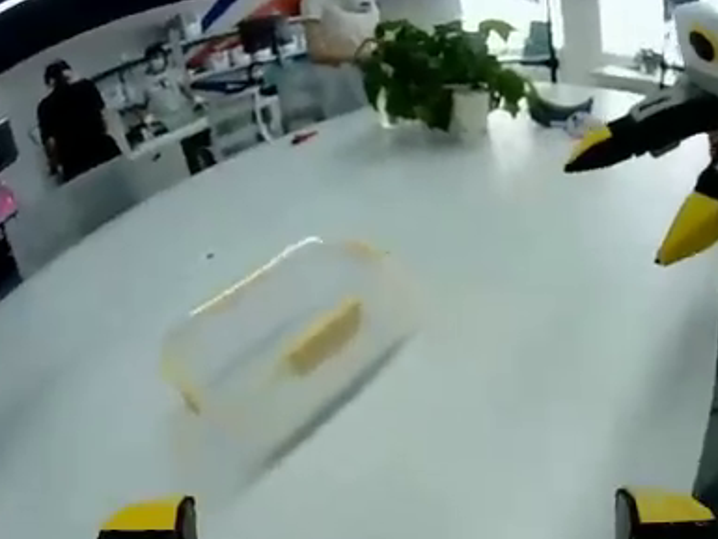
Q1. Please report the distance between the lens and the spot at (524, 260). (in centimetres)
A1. 38.8 centimetres

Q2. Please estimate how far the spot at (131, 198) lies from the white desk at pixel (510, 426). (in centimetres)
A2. 113.9 centimetres

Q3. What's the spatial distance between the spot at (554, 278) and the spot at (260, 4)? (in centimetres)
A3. 573.1 centimetres

